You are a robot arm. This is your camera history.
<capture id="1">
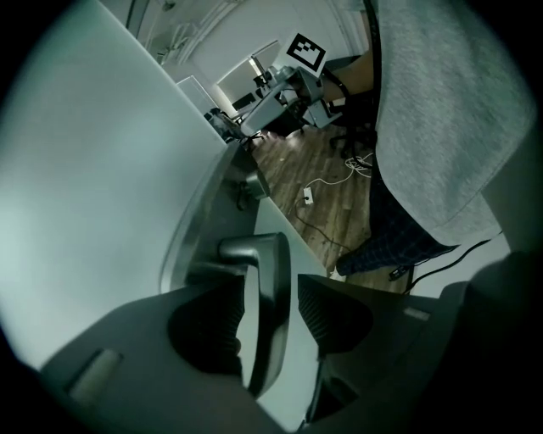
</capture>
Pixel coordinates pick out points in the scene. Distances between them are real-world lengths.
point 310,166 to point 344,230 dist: 2.9ft
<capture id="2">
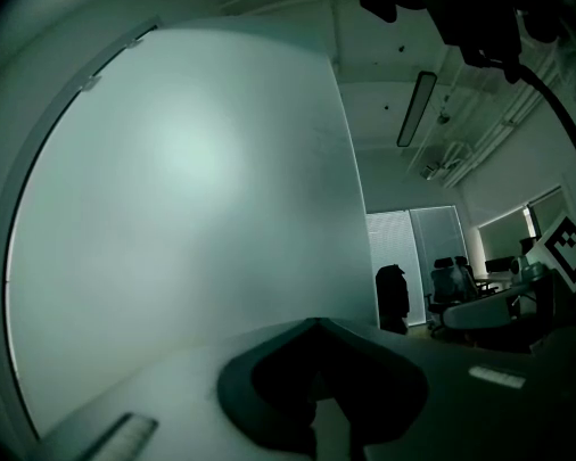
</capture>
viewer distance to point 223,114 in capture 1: 6.7ft
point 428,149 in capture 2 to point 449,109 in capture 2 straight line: 3.6ft
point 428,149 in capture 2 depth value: 9.0ft
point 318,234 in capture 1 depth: 3.4ft
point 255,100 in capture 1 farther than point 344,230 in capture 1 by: 4.2ft
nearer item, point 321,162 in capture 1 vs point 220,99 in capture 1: Point 321,162 in capture 1
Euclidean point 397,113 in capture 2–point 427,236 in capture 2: 7.8ft
